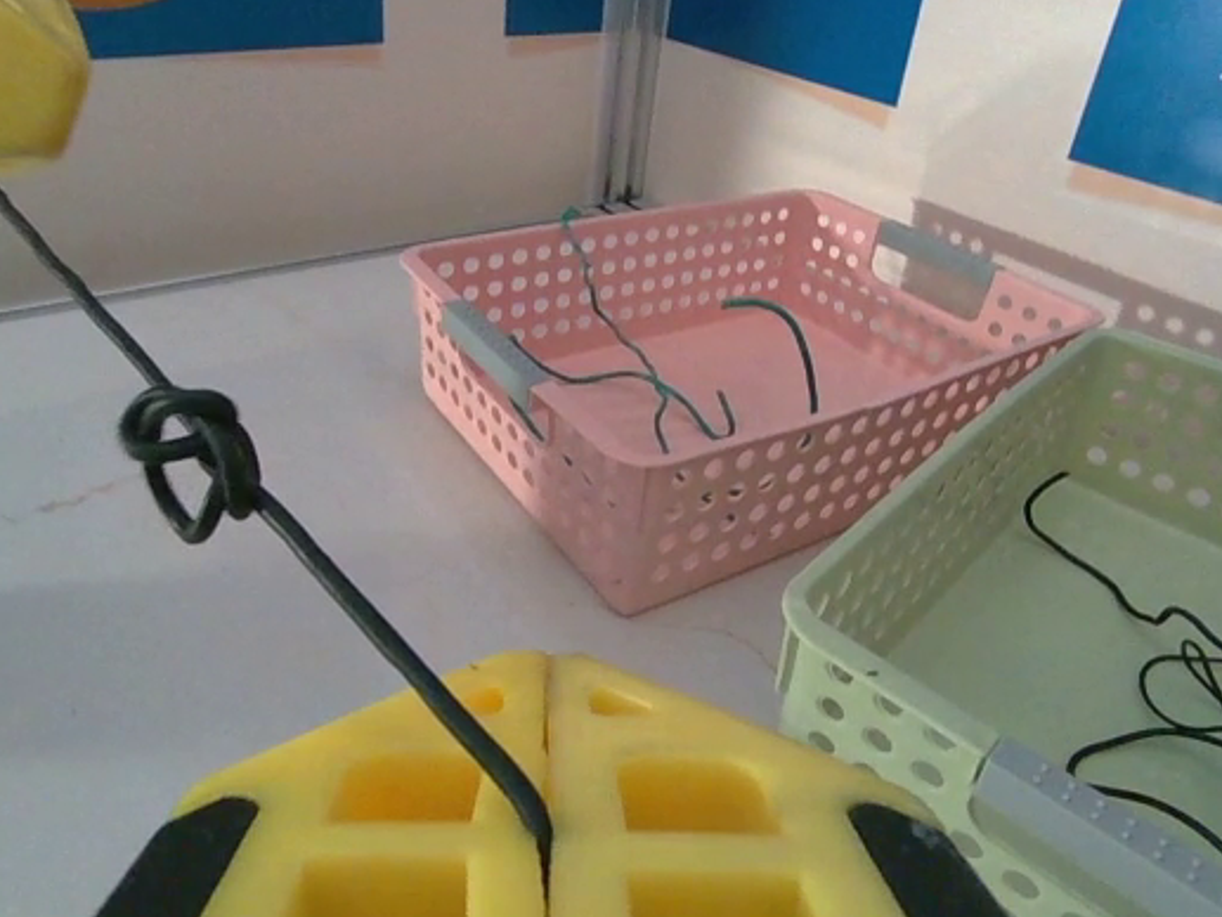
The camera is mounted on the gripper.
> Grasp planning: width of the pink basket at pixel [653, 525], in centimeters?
about 28.3 centimeters
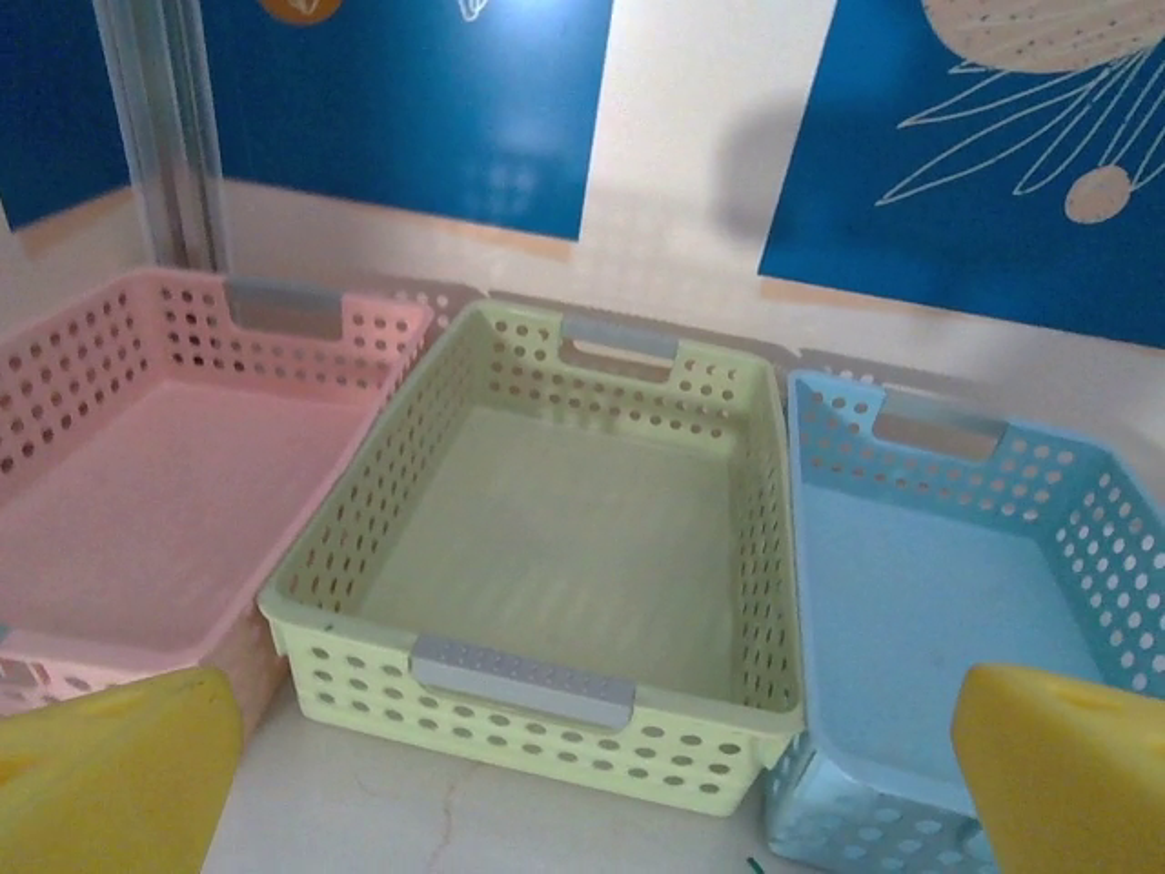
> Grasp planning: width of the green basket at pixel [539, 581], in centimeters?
about 20.6 centimeters
